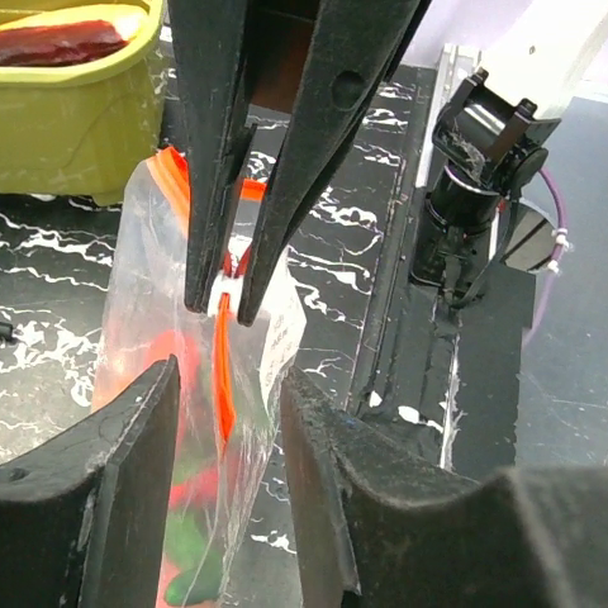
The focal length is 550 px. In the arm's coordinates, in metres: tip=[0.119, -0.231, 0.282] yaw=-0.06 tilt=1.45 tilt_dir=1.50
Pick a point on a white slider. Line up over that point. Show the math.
White slider: pixel (221, 288)
Spot straight below the gripper: (207, 550)
Offset right in the image ≈ -0.003 m
Offset up in the image ≈ 0.032 m
Image right, in the arm's axes = (cos(yaw), sin(yaw)) = (cos(-0.06), sin(-0.06)) = (0.998, -0.060)
Image up, in the arm's axes = (-sin(yaw), cos(yaw)) = (0.060, 0.998)
Move = offset right · image right + offset up · image up = -0.003 · (0.998, -0.060) + 0.032 · (0.060, 0.998) = (-0.001, 0.032) m
Goal = tip + move = (0.119, -0.231) + (-0.001, 0.032) = (0.118, -0.199) m
Length of the move = √((-0.001)² + 0.032²) = 0.032 m
Lined up already (within 0.02 m)? 0.032 ≥ 0.02, so no
